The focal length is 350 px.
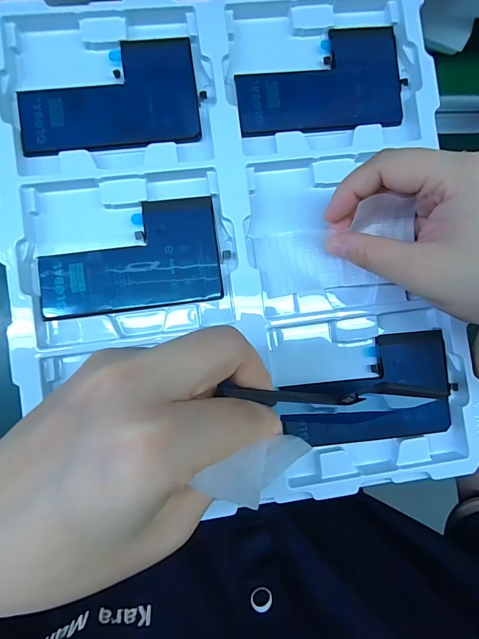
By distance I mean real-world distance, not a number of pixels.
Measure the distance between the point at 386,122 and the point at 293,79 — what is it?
0.068 meters

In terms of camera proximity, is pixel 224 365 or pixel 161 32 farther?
pixel 161 32

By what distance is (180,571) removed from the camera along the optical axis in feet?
0.679

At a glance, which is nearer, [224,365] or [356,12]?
[224,365]

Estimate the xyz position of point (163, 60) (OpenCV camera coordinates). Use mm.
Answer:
(-48, -164, 221)

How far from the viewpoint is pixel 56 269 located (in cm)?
21.0

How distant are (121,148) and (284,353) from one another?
16.5 centimetres

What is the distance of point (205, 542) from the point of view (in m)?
0.224

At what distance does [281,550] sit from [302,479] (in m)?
0.045

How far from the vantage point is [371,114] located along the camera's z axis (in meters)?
0.230

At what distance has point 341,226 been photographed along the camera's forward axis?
21.4 centimetres

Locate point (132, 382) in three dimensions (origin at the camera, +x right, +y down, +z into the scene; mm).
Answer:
(-34, 20, 110)

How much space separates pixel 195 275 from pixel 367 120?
0.499ft

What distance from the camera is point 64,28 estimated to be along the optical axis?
0.217 metres

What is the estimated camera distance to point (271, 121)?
0.224 m

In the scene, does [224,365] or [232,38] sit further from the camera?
[232,38]

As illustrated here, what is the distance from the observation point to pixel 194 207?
0.725 feet

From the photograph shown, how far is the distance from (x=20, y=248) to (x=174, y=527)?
0.578ft

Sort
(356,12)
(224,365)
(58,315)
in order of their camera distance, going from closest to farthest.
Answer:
(224,365), (58,315), (356,12)

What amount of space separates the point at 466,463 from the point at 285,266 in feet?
0.550

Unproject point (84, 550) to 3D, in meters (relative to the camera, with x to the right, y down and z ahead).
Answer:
(-0.045, 0.067, 0.101)

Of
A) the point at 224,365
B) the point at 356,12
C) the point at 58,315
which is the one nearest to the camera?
the point at 224,365

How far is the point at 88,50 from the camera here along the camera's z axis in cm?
21.9
